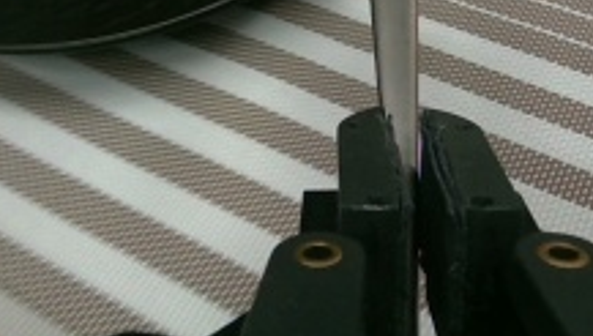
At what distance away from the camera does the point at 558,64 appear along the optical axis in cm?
17.8

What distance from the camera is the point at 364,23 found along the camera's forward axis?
19.6 cm

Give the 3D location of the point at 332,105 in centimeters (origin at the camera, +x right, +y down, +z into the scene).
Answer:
(1.1, -1.9, 17.9)

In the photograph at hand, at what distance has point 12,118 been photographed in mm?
190

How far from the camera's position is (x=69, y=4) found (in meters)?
0.194

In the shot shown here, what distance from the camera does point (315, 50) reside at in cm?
19.2

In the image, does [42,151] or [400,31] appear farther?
[42,151]

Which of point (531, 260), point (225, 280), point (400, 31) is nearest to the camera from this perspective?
point (531, 260)

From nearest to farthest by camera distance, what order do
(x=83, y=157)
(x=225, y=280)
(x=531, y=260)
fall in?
(x=531, y=260) → (x=225, y=280) → (x=83, y=157)

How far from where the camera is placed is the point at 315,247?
0.063 m

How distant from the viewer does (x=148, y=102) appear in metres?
0.188

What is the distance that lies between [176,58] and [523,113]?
0.111 m

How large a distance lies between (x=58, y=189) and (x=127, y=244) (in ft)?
0.095

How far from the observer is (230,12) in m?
0.205

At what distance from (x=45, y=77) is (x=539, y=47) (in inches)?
6.32

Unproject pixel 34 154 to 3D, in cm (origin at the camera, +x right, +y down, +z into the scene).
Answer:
(-7.7, -0.4, 18.2)

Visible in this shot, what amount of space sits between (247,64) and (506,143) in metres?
0.085

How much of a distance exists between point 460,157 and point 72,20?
0.147 m

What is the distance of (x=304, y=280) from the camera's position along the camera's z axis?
0.058 metres

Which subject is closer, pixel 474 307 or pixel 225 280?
pixel 474 307

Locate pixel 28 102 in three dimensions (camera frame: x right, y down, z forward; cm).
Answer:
(-8.4, -2.1, 19.3)

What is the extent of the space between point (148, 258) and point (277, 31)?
3.33 inches
